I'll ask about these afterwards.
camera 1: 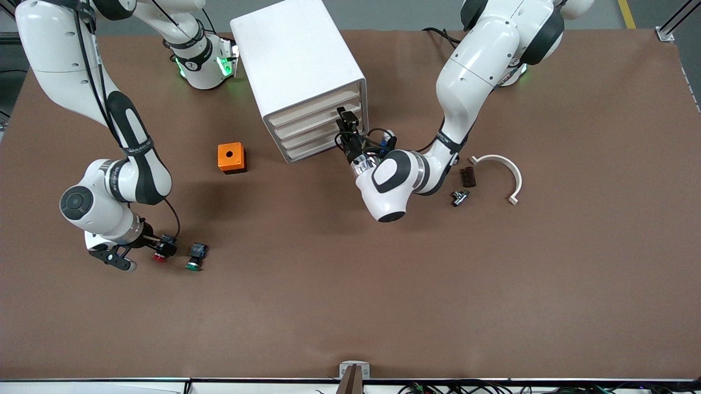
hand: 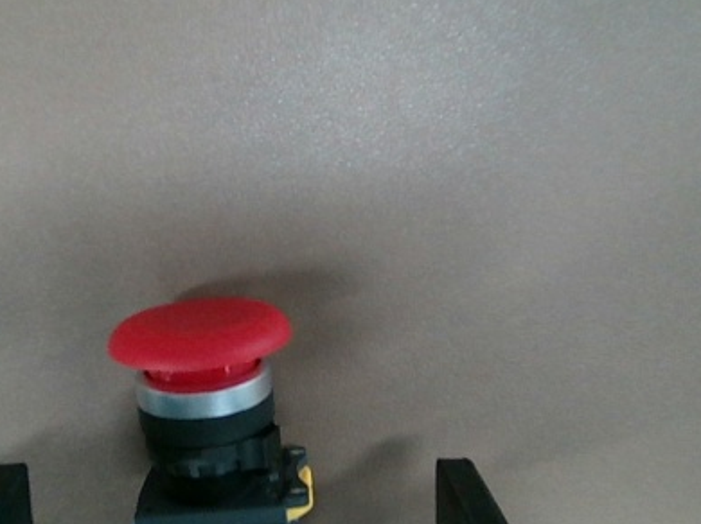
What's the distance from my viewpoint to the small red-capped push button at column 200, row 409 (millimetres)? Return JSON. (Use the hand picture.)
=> {"result_mm": 151}
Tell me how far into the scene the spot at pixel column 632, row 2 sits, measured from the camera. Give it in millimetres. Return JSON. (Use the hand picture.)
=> {"result_mm": 172}
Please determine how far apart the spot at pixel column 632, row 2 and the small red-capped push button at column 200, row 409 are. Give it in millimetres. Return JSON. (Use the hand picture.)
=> {"result_mm": 140}
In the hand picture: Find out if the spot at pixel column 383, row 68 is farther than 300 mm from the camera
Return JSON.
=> {"result": false}
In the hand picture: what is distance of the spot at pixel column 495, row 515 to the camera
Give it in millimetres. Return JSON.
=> {"result_mm": 129}
